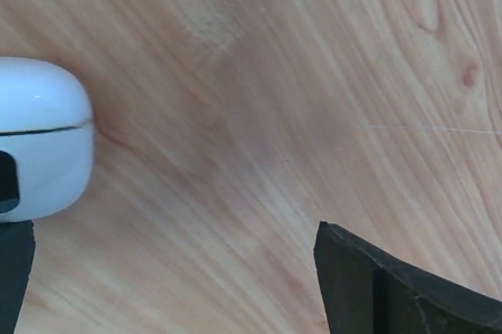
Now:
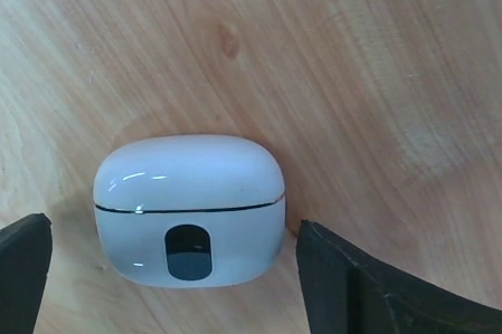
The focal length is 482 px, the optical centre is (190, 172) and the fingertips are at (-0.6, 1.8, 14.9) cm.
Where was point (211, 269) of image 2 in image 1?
[19, 200]
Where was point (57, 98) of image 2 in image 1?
out of view
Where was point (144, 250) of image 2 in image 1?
out of view
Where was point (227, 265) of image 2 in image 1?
[37, 194]
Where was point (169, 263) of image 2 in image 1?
out of view
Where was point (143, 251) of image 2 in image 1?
out of view
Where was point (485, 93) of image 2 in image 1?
out of view
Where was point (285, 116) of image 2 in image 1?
[68, 16]
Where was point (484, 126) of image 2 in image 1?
out of view
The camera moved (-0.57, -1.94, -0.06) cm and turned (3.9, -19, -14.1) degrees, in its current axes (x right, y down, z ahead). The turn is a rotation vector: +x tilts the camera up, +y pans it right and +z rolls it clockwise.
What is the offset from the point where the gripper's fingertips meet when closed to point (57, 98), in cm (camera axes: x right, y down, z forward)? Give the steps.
Match in image 1: out of view, so can't triangulate
Depth ≈ 14.0 cm
Right of the camera = (x - centre x) × depth / focal length = (57 - 190) × 14.0 / 482 = -3.9 cm
Down from the camera = (y - centre y) × depth / focal length = (98 - 172) × 14.0 / 482 = -2.1 cm
From the fingertips = (right, down, depth) - fingertips = (-3.9, -2.1, 14.0) - (-0.6, 1.8, 14.9) = (-3.3, -3.9, -0.9) cm
Between the fingers? no
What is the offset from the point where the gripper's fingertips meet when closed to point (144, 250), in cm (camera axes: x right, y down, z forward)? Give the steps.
Match in image 1: out of view, so can't triangulate
Depth ≈ 13.0 cm
Right of the camera = (x - centre x) × depth / focal length = (144 - 190) × 13.0 / 482 = -1.2 cm
Down from the camera = (y - centre y) × depth / focal length = (250 - 172) × 13.0 / 482 = 2.1 cm
From the fingertips = (right, down, depth) - fingertips = (-1.2, 2.1, 13.0) - (-0.6, 1.8, 14.9) = (-0.6, 0.3, -1.9) cm
Between the fingers? maybe
